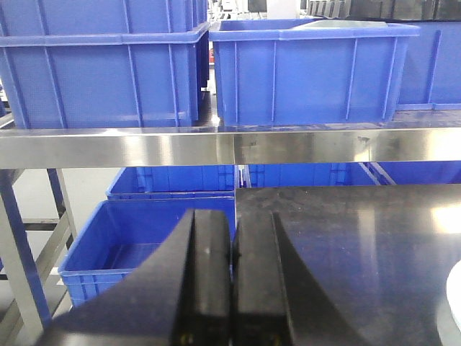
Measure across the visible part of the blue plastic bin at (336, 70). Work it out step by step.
Actual size: about 32.1 cm
Endpoints: (215, 73), (402, 69)
Apparent size = sqrt((402 - 215)^2 + (73 - 69)^2) = 187 px
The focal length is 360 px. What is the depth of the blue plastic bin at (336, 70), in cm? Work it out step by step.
Depth = focal length * actual size / apparent size = 360 * 32.1 / 187 = 61.8 cm
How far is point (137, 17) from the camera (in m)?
0.57
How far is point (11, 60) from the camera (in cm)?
59.7
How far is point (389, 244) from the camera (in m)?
0.47
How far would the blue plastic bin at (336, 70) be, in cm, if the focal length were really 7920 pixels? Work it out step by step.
Depth = focal length * actual size / apparent size = 7920 * 32.1 / 187 = 1359.5 cm
